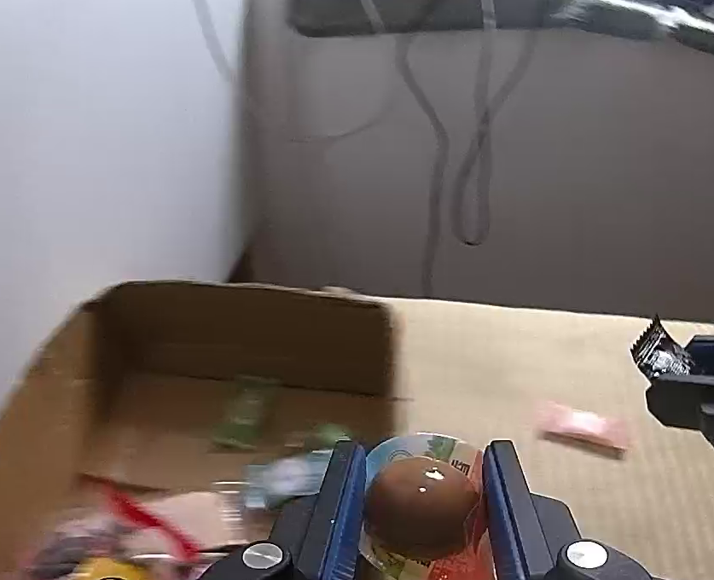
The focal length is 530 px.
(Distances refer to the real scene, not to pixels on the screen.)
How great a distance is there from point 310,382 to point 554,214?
0.457 metres

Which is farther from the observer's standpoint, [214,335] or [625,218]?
[625,218]

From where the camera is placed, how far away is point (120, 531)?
156 millimetres

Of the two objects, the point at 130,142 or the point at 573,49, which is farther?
the point at 573,49

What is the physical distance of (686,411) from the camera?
0.454ft

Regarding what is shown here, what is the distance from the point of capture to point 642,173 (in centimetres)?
56.6

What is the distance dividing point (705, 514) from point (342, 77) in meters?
0.547

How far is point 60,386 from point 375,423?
0.540 feet

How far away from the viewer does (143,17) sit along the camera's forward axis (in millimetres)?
339

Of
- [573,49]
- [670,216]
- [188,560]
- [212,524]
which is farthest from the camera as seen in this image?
[670,216]

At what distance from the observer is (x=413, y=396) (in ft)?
0.927

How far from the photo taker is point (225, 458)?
24.3 centimetres

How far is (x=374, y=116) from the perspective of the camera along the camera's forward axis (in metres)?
0.593

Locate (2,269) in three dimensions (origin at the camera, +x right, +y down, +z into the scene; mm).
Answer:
(-196, -14, 240)

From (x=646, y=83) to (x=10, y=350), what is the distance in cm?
64.2

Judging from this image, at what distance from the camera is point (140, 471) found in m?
0.234

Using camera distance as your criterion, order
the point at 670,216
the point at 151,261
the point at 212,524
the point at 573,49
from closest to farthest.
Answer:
the point at 212,524, the point at 151,261, the point at 573,49, the point at 670,216

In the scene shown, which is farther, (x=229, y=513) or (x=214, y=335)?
(x=214, y=335)

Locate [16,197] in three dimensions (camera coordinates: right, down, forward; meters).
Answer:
(-0.193, -0.054, 0.247)

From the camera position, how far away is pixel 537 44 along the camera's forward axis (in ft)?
1.660

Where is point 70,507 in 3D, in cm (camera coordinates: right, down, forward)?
(-14.6, 10.4, 21.7)

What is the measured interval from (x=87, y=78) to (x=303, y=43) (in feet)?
1.025

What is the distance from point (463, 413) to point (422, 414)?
2.2cm
